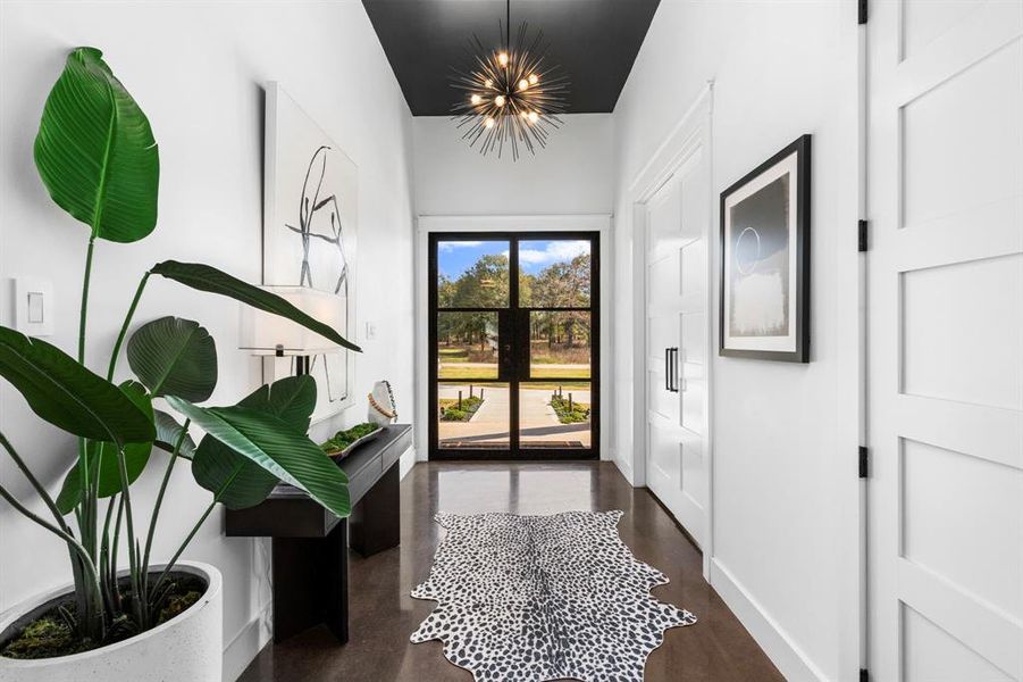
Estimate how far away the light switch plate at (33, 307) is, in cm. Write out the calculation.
Opposite edges: (31, 278), (33, 336)
Physical size ~ 12.4 cm
Apparent size = sqrt((33 - 31)**2 + (336 - 278)**2) = 58 px
Focal length ~ 510 px
Depth = focal length * physical size / apparent size = 510 * 12.4 / 58 = 109.0 cm
